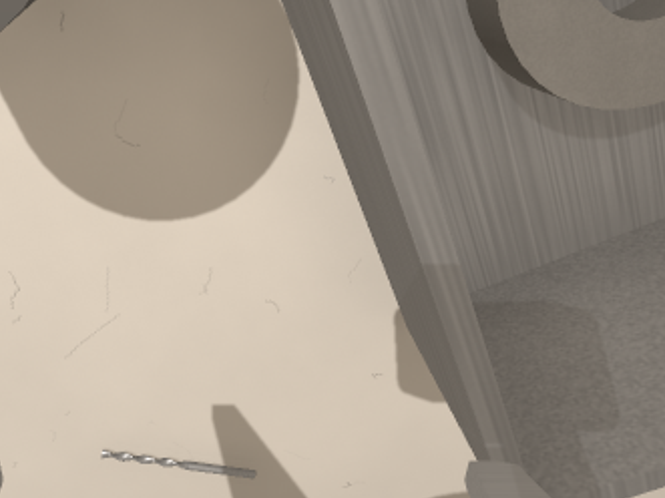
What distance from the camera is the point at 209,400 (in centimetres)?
19.9

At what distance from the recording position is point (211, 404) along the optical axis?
0.20 m

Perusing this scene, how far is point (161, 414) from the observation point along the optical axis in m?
0.20

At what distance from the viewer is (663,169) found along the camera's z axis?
187 mm

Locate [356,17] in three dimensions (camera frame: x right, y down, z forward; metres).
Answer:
(0.002, -0.030, 0.079)

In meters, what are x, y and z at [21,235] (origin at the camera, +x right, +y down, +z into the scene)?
(-0.092, -0.004, 0.163)

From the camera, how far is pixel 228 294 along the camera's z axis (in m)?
0.18

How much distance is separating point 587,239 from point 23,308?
17.5 cm

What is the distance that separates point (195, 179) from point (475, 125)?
0.08m

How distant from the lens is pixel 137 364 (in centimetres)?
18.8

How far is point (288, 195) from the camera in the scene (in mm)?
173

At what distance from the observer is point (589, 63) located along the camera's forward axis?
149mm

